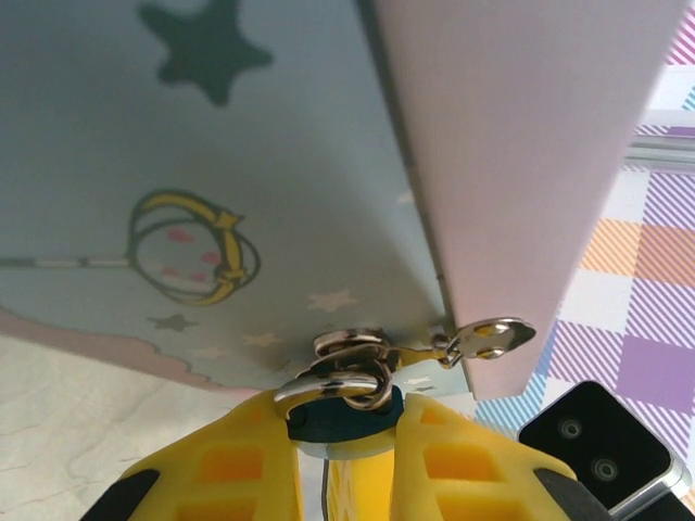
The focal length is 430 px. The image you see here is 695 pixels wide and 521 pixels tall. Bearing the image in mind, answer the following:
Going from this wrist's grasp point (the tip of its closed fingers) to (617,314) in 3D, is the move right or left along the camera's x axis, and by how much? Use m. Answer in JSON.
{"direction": "right", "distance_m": 0.409}

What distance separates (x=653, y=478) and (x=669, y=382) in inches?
22.18

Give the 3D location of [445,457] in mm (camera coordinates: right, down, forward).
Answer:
(17, 31, 67)

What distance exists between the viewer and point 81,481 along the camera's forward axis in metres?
0.136

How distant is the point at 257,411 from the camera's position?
0.079 metres

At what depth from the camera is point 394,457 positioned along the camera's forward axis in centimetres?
7.0

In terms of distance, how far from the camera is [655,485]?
0.143 meters

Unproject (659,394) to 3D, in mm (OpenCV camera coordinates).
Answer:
(437, 182, 579)

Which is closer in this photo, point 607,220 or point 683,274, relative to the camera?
point 683,274

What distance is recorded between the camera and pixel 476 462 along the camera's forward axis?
6.5cm

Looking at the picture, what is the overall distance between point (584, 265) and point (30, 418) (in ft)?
2.362

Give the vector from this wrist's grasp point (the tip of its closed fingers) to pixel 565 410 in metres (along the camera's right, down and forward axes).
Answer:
(0.090, 0.025, 0.079)

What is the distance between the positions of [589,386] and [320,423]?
142 mm

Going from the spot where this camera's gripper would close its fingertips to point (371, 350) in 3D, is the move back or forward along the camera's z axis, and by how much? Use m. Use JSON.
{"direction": "back", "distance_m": 0.023}

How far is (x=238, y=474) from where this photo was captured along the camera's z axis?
0.211 ft

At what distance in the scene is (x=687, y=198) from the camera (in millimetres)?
641

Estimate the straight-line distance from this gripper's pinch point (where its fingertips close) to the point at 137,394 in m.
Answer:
0.093

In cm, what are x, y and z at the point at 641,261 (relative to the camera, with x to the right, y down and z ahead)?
(45.3, -0.1, 63.8)

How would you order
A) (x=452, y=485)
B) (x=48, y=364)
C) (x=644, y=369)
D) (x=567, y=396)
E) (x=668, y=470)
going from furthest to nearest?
(x=644, y=369)
(x=567, y=396)
(x=668, y=470)
(x=48, y=364)
(x=452, y=485)

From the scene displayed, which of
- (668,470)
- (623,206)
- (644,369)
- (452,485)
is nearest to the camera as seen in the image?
(452,485)

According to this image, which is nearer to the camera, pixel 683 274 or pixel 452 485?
pixel 452 485

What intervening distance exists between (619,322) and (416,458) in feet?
2.250

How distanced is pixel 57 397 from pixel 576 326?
0.681 meters

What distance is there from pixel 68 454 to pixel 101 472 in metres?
0.017

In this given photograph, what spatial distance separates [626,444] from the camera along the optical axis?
15.4cm

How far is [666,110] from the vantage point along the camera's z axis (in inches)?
23.71

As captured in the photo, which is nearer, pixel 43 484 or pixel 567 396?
pixel 43 484
